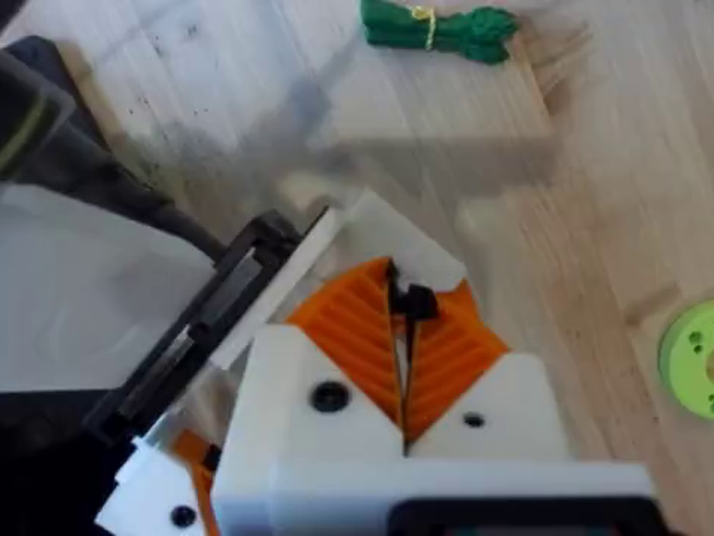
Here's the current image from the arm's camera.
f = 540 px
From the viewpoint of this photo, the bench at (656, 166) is 36.8 centimetres away.
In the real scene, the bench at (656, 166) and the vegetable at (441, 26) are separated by 18.0 centimetres, point to point.
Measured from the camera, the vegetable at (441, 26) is 33.8 centimetres away.
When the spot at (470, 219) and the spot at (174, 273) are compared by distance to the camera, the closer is the spot at (174, 273).
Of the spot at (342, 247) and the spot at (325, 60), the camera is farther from the spot at (325, 60).
